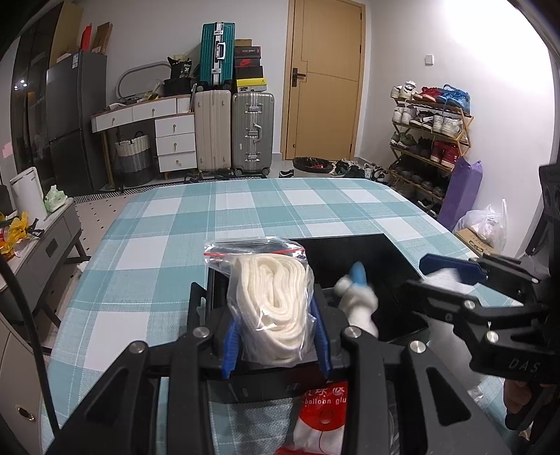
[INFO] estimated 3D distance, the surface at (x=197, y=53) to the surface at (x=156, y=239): 2.06 meters
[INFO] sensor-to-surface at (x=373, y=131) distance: 2.16 meters
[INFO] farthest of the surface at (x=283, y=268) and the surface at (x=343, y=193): the surface at (x=343, y=193)
